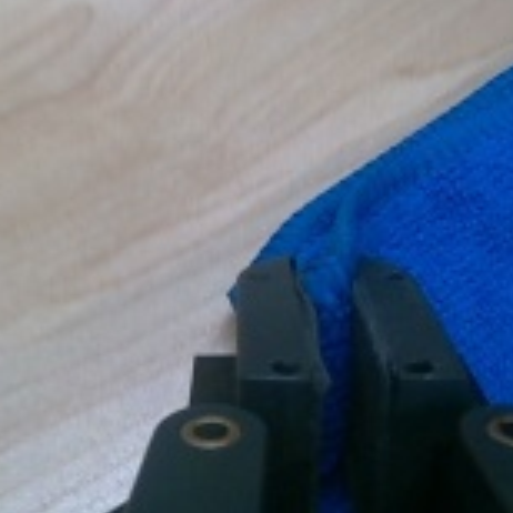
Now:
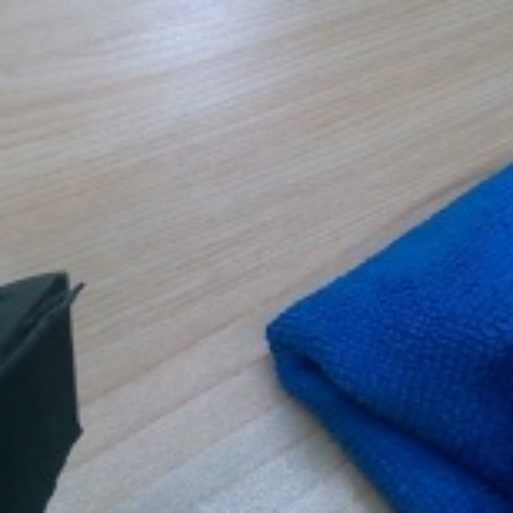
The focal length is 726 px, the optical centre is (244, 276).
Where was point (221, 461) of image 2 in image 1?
out of view
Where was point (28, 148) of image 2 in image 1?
out of view
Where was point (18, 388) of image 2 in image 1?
on the gripper
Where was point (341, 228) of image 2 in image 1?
out of view
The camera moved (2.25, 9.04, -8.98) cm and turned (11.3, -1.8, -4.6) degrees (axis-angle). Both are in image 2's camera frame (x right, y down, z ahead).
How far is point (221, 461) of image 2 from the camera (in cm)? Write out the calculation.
In image 1: out of view, so can't triangulate
Estimated depth ~ 14.4 cm
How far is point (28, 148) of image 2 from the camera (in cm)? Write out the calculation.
In image 1: out of view, so can't triangulate
Estimated depth ~ 18.9 cm
